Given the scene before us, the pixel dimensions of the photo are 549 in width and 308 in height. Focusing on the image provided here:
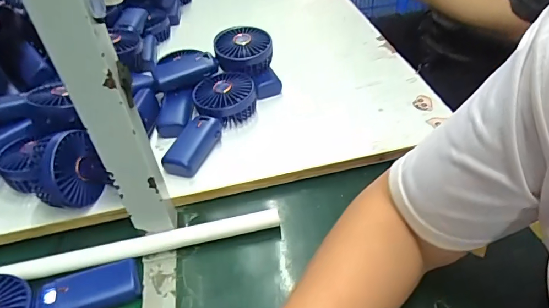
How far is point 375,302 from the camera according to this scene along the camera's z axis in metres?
0.327

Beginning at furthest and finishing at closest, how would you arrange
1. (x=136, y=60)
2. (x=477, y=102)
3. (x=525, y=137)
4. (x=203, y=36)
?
(x=203, y=36)
(x=136, y=60)
(x=477, y=102)
(x=525, y=137)

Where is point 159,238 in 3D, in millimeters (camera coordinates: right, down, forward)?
(-124, 92, 456)

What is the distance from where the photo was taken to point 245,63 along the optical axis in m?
0.607

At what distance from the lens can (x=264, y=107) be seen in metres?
0.635

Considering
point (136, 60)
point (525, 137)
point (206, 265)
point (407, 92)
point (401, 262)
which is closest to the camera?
point (525, 137)

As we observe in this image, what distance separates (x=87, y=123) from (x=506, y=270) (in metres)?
0.409

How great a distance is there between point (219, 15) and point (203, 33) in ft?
0.244

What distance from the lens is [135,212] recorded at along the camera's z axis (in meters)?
0.436

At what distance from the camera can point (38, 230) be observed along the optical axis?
488 millimetres

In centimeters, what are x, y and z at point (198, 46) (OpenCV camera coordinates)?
(-22.2, -31.5, 123.1)

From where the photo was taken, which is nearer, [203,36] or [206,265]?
[206,265]

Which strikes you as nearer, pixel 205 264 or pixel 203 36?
pixel 205 264

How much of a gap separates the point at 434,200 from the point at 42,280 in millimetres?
395

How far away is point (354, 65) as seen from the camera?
690mm

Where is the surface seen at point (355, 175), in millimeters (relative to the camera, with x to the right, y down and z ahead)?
(105, 28, 533)

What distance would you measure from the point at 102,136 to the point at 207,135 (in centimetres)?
18.5

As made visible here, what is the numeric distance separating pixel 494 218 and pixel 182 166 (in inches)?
13.46

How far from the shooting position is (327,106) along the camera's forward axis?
0.625 metres

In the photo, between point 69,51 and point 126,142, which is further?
point 126,142

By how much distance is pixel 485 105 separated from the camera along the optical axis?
0.284 metres

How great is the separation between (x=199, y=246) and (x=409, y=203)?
0.237 meters

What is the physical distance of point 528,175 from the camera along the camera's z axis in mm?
268
